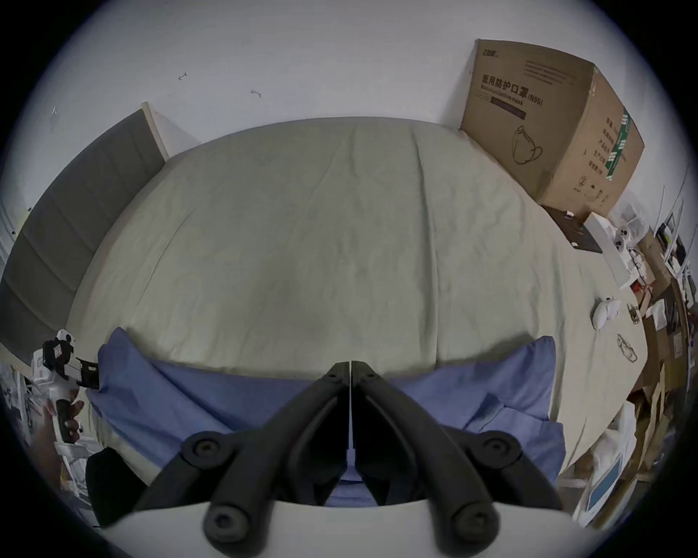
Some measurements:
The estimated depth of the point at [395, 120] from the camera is 682mm.
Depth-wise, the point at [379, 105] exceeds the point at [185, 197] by 263mm.
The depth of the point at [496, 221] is 336mm.
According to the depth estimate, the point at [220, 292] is 257mm from the camera.
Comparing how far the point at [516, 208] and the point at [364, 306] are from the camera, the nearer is the point at [364, 306].
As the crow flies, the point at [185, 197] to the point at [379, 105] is 814mm.
